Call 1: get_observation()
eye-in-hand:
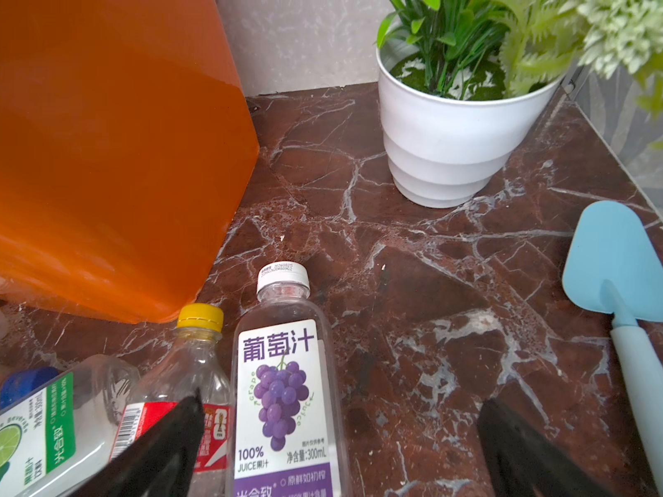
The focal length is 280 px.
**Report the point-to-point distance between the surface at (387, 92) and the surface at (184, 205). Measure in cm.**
approximately 17.5 centimeters

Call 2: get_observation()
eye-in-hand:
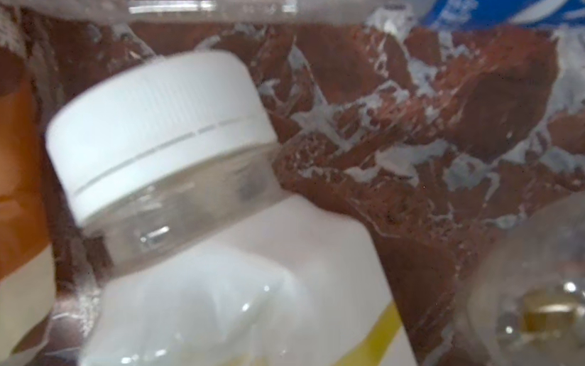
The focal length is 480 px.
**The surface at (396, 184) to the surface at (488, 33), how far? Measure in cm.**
approximately 3.8 centimeters

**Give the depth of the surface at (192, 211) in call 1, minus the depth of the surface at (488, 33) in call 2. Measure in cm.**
12.4 centimeters

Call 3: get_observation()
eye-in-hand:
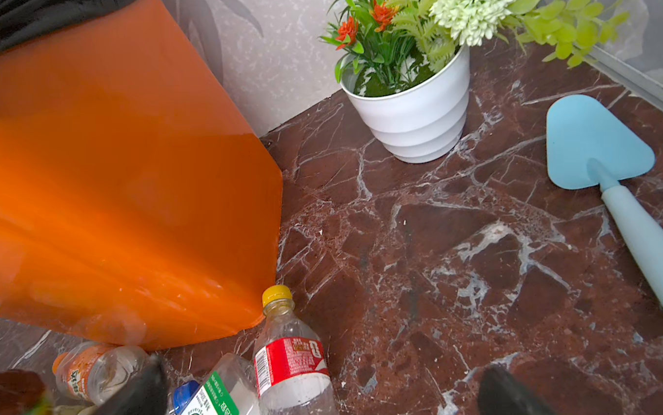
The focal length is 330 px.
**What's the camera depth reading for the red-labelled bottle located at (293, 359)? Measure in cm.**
approximately 27.3 centimeters

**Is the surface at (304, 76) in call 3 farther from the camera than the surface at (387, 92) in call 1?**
yes

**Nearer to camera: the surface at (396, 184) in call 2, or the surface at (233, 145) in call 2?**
the surface at (233, 145) in call 2

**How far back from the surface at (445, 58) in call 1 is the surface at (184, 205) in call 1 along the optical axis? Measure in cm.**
approximately 2.9 centimeters

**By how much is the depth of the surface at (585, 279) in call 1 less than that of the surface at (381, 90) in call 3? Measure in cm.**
13.8 centimeters

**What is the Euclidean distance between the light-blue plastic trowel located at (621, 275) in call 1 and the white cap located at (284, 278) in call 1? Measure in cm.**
approximately 25.9 centimeters

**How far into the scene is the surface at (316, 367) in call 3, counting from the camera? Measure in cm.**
approximately 28.0 centimeters

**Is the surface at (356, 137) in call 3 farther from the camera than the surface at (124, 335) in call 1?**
yes

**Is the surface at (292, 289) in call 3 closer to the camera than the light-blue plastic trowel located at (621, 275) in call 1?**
no

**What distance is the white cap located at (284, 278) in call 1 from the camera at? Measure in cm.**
approximately 20.7 centimeters

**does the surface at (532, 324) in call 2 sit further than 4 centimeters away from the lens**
yes

